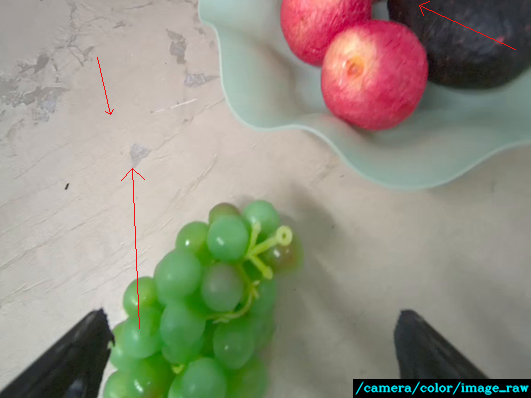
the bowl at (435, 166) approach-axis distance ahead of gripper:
5.4 cm.
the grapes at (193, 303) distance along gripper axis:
2.6 cm.
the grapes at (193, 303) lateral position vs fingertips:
2.2 cm left.
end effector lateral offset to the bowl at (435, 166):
8.0 cm right.
